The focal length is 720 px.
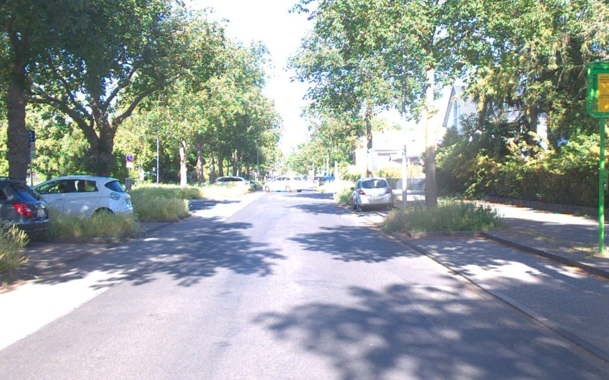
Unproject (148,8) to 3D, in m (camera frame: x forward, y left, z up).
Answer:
(21.93, 4.75, 5.27)

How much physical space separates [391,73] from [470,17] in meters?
16.4

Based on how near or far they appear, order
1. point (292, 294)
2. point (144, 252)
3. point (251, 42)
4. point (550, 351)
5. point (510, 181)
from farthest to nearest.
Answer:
point (251, 42), point (510, 181), point (144, 252), point (292, 294), point (550, 351)

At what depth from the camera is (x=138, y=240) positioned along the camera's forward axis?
18.6 meters

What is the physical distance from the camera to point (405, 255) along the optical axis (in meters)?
14.5

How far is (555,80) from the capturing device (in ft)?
95.5

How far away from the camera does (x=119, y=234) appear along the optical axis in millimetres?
18354

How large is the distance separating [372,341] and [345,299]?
220 centimetres

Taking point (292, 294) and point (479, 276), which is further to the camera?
point (479, 276)

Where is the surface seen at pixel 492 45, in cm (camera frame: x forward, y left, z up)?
(2016, -535, 392)

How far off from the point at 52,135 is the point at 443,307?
149 ft

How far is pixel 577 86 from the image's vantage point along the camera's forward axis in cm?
3208

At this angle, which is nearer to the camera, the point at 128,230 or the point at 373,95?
the point at 128,230

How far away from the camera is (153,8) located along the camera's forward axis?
21859 mm

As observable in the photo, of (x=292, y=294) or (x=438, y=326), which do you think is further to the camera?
(x=292, y=294)

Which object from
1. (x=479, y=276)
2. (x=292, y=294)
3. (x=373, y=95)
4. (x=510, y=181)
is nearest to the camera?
(x=292, y=294)

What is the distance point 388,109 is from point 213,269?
86.4 ft

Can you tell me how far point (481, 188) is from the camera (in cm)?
3756

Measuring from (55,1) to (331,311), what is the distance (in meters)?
9.50

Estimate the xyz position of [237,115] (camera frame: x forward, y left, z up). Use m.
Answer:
(58.35, 5.45, 5.71)

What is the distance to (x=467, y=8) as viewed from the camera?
19.5 m

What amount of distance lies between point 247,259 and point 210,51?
1759 centimetres

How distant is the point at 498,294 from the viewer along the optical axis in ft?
32.7
